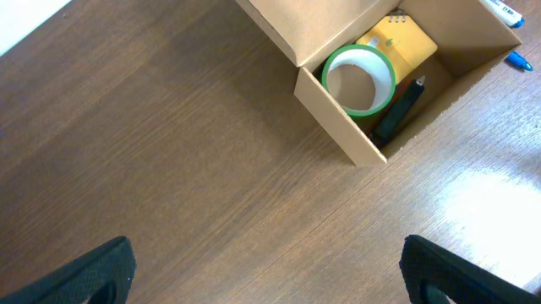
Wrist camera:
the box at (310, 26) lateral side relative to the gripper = right
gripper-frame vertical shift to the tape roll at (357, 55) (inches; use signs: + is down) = -1.2
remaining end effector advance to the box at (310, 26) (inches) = 9.6
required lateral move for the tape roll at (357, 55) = right
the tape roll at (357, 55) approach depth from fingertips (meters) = 0.300
